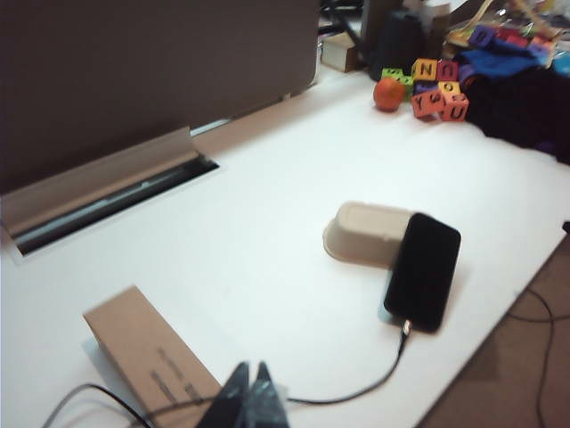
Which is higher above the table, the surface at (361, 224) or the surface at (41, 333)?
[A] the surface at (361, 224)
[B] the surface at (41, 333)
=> A
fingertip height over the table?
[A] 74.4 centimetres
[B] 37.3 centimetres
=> B
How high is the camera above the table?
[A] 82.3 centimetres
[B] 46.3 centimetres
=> B
